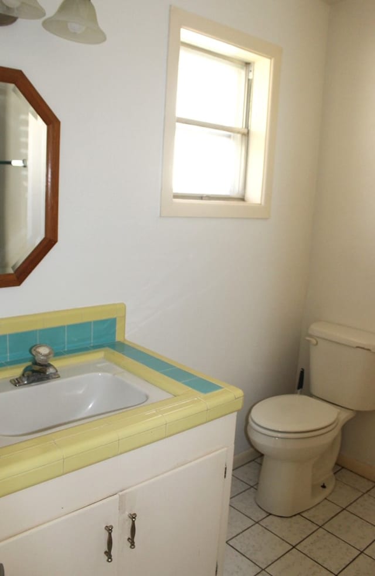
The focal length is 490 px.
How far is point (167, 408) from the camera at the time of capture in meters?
1.37

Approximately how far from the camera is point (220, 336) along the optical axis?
2.43 m

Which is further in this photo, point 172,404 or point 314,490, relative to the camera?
point 314,490

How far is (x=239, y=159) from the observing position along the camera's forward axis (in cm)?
249

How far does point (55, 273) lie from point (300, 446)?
1298mm

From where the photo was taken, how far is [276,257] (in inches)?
103

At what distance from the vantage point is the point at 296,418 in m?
2.25

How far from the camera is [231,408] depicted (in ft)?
4.93

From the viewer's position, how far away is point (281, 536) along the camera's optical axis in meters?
2.15

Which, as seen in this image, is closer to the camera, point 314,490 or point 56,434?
point 56,434

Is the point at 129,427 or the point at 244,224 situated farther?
the point at 244,224

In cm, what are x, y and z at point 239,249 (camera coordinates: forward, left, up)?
(241, -26, 19)

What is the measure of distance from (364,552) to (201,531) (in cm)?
95

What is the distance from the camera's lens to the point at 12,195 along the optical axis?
1.57m

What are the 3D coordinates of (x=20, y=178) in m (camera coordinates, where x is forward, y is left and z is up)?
(1.59, 0.54, 0.35)

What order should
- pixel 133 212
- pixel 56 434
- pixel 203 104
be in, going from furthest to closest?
pixel 203 104 > pixel 133 212 > pixel 56 434

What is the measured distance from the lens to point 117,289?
6.35 feet

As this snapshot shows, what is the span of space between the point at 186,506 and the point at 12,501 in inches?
22.7

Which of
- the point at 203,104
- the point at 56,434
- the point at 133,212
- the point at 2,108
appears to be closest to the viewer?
the point at 56,434

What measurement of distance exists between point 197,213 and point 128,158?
1.39 ft

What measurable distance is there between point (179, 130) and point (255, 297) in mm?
922

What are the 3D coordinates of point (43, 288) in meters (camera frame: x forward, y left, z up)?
(1.71, 0.50, 0.00)

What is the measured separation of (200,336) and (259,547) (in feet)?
3.05
